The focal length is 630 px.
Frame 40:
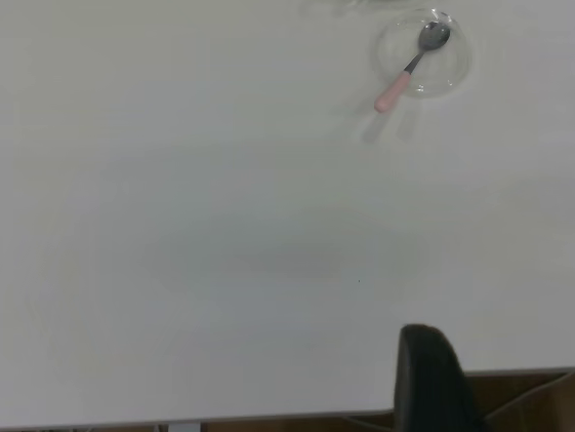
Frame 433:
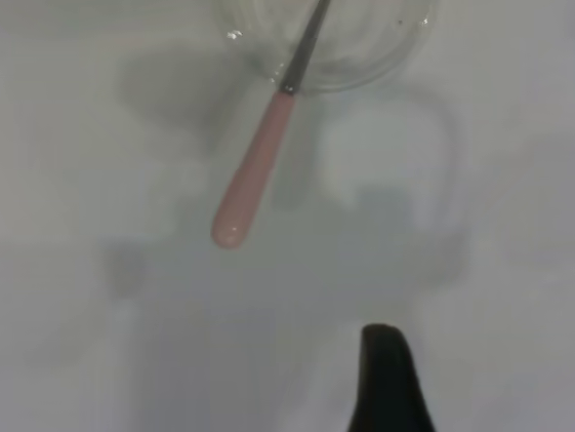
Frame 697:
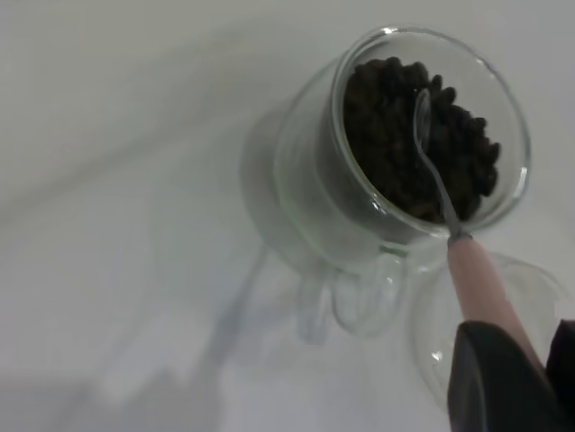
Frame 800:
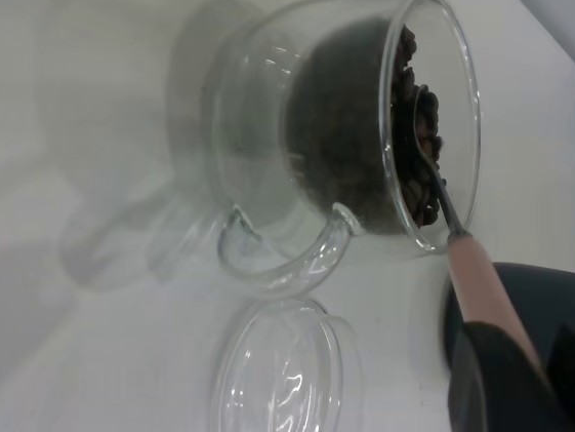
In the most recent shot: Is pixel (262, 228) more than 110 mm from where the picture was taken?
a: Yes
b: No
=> a
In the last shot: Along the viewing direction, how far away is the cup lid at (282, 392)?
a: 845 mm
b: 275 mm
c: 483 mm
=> b
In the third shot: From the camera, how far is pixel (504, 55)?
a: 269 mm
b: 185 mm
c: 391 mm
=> c
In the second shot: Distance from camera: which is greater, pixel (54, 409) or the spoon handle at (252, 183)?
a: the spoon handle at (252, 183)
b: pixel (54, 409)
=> b
